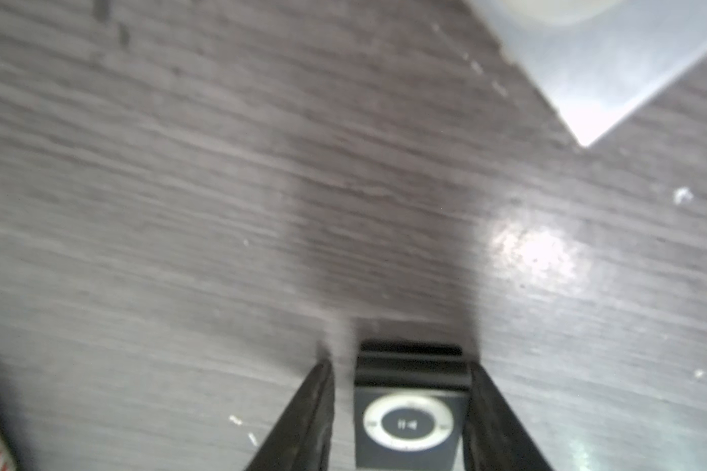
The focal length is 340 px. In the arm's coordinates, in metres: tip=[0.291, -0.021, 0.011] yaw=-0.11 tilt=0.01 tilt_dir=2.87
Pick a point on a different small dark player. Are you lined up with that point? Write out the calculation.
Different small dark player: pixel (407, 428)
Going straight down, the gripper lands at: (390, 386)
Offset right in the image ~ 0.005 m
Offset up in the image ~ 0.001 m
Image right, in the arm's axes = (cos(yaw), sin(yaw)) = (cos(-0.11), sin(-0.11)) = (0.994, -0.110)
Image up, in the arm's axes = (-sin(yaw), cos(yaw)) = (0.110, 0.994)
Move = offset right * image right + offset up * image up = 0.005 * (0.994, -0.110) + 0.001 * (0.110, 0.994) = (0.005, 0.000) m
Target = tip + move = (0.291, -0.021) + (0.005, 0.000) = (0.296, -0.021) m
Length of the move = sqrt(0.005**2 + 0.000**2) = 0.005 m
Lined up (within 0.02 m)? 0.005 < 0.02, so yes
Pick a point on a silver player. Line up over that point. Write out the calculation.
Silver player: pixel (606, 17)
Going straight down, the gripper lands at: (390, 386)
Offset right in the image ~ 0.029 m
Offset up in the image ~ 0.087 m
Image right, in the arm's axes = (cos(yaw), sin(yaw)) = (cos(-0.11), sin(-0.11)) = (0.994, -0.110)
Image up, in the arm's axes = (-sin(yaw), cos(yaw)) = (0.110, 0.994)
Move = offset right * image right + offset up * image up = 0.029 * (0.994, -0.110) + 0.087 * (0.110, 0.994) = (0.038, 0.083) m
Target = tip + move = (0.291, -0.021) + (0.038, 0.083) = (0.329, 0.062) m
Length of the move = sqrt(0.038**2 + 0.083**2) = 0.091 m
Lined up before moving (within 0.02 m)? 0.091 >= 0.02, so no
